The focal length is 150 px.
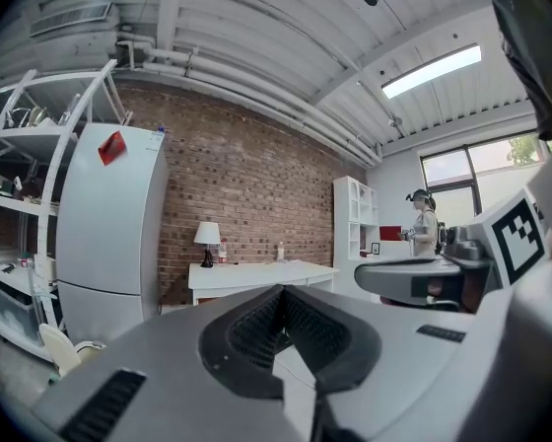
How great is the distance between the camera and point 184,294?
3.716 ft

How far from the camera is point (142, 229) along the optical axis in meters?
0.58

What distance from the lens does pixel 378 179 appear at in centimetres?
267.8

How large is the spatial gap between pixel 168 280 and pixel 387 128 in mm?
3809

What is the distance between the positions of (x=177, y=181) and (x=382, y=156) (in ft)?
11.60

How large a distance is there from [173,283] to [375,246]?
2.97 meters

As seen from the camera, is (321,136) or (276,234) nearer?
(276,234)

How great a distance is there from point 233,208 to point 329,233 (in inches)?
56.52

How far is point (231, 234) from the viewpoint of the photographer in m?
1.40

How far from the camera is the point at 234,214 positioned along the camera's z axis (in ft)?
4.66

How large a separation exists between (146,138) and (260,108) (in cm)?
147.8

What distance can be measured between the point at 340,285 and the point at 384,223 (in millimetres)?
1595

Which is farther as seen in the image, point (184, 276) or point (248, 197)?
point (248, 197)

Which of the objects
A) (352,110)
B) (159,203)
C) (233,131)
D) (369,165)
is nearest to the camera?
(159,203)

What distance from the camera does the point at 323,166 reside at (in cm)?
216.6

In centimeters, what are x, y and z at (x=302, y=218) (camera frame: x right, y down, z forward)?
(33.0, -3.0, 186.3)

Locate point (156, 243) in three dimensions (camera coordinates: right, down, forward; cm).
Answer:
(-88.1, 17.3, 92.8)

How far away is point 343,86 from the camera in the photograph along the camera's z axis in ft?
4.18

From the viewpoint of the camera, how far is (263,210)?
1589mm

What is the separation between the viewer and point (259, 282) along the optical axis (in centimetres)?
88.4

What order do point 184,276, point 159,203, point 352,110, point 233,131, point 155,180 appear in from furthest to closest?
point 352,110, point 233,131, point 184,276, point 159,203, point 155,180

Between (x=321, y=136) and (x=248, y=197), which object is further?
(x=321, y=136)

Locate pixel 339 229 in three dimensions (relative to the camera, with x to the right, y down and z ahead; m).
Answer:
(0.901, 0.125, 2.020)
